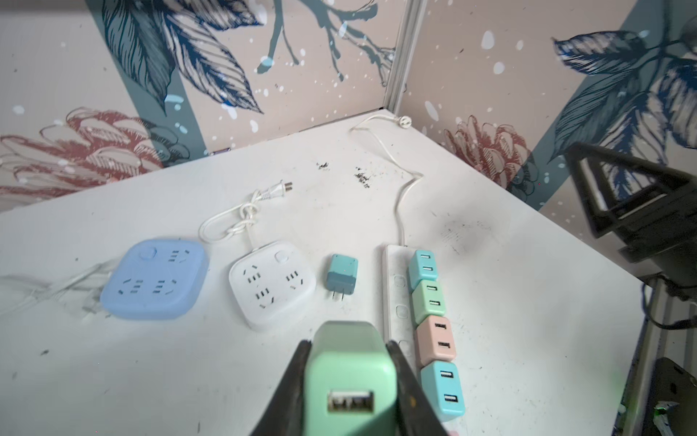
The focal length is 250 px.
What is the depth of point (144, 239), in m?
0.373
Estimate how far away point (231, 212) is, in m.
0.430
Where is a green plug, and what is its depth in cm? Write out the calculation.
Pixel: (349, 394)
Opposite edges: (304, 378), (396, 378)
Apparent size = 396 - 304 = 92 px
Actual size ≈ 2.5 cm
Distance = focal length × actual size / apparent size = 250 × 2.5 / 92 = 6.8 cm
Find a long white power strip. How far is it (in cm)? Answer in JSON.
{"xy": [398, 317], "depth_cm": 31.3}
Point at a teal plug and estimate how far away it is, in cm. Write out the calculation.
Pixel: (342, 273)
Opposite edges: (328, 271), (356, 277)
Apparent size = √((356 - 328)² + (277 - 271)²) = 29 px
Actual size ≈ 4.0 cm
Distance = focal length × actual size / apparent size = 250 × 4.0 / 29 = 34.5 cm
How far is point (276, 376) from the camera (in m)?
0.280
